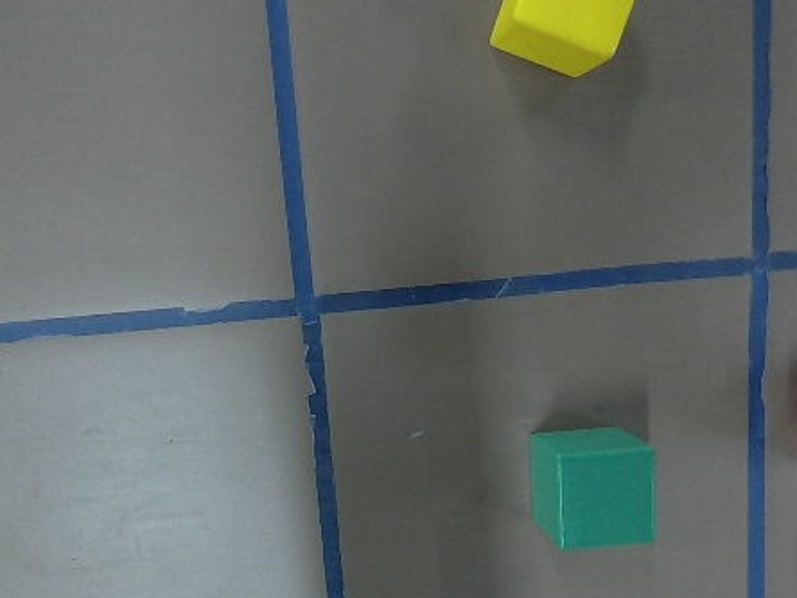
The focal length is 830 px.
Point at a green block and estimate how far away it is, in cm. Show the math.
Position in the image: (593, 474)
Endpoints: (532, 488), (654, 488)
Apparent size = 654 - 532 = 122 px
Physical size ≈ 6.2 cm
Distance from the camera = focal length * physical size / apparent size = 830 * 6.2 / 122 = 42.2 cm
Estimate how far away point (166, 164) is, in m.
0.411
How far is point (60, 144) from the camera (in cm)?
40.6
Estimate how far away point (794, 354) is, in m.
0.453
